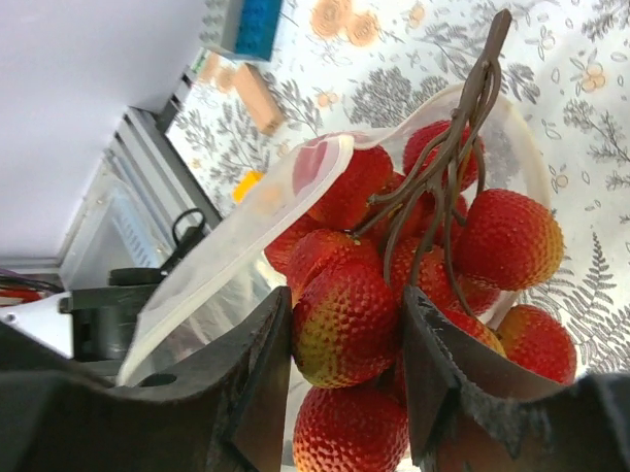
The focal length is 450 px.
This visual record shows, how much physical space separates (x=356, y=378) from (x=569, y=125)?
0.792 feet

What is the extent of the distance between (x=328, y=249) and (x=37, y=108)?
53.1cm

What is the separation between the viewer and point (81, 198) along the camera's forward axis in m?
0.670

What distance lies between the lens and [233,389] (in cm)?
7.5

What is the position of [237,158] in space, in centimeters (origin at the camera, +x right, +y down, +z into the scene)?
(-7.9, -8.0, 47.0)

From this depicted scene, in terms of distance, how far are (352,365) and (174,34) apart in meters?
0.551

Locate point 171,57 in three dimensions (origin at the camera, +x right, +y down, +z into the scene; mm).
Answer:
(-181, -227, 582)

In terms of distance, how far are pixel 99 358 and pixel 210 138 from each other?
0.255 meters

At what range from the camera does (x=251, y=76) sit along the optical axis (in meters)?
0.443

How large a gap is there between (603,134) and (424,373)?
0.821ft

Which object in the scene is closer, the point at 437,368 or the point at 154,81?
the point at 437,368

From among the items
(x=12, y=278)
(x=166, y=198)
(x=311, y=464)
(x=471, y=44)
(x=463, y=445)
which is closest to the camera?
(x=463, y=445)

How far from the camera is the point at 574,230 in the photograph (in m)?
0.274

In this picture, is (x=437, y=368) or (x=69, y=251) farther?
(x=69, y=251)

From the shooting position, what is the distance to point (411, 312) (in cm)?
11.6

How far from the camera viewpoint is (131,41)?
0.541 metres

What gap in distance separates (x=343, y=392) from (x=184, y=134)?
0.448 meters

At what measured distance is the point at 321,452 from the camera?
0.137 m

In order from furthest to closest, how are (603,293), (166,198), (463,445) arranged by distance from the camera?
(166,198) → (603,293) → (463,445)

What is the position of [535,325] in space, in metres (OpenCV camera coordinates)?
(0.089, 0.036, 0.172)

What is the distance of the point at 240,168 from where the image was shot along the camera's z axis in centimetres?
46.7

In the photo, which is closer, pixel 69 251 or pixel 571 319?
pixel 571 319

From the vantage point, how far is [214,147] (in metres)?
0.492
